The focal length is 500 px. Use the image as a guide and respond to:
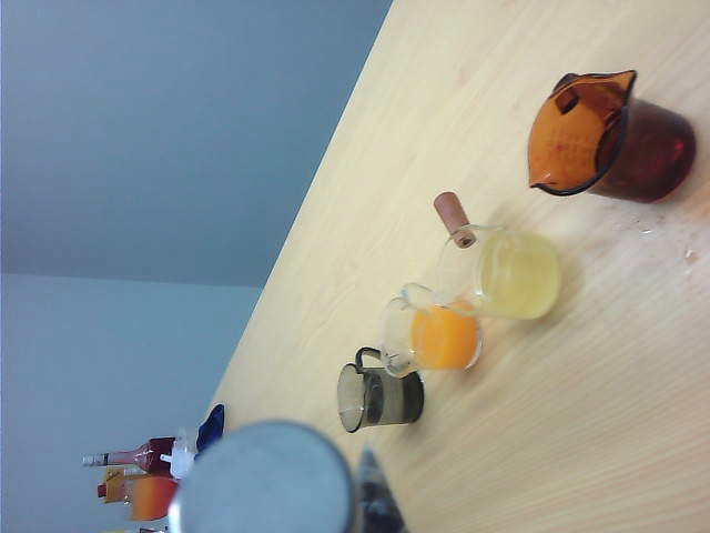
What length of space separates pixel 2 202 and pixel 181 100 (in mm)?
946

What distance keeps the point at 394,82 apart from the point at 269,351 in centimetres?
53.2

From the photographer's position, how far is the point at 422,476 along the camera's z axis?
446 mm

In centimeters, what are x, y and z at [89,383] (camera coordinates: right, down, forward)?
(-126.2, 55.0, 235.2)

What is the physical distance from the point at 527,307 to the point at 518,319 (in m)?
0.031

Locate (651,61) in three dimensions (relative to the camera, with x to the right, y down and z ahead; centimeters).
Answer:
(16.1, -11.3, 28.1)

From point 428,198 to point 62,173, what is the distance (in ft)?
6.667

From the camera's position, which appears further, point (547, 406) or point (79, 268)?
point (79, 268)

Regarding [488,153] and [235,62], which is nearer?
[488,153]

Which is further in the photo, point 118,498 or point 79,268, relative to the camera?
point 79,268

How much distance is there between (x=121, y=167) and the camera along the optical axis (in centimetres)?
205.7

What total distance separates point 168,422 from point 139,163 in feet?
3.929

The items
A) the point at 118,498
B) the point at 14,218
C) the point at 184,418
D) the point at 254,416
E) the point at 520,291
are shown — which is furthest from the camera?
the point at 184,418

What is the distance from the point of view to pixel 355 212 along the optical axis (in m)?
0.616

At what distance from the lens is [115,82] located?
1732mm

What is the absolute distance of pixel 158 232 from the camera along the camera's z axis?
7.967 feet

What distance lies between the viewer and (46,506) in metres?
2.013

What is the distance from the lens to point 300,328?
29.99 inches

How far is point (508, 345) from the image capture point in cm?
36.3

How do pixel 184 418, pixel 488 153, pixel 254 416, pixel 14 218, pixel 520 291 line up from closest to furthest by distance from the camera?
pixel 520 291, pixel 488 153, pixel 254 416, pixel 14 218, pixel 184 418

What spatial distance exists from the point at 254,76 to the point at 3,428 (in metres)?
1.787

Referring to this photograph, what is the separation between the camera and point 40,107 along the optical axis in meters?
1.768

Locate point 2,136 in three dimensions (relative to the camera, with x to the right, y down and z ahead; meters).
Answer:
(-1.307, -0.470, 1.839)
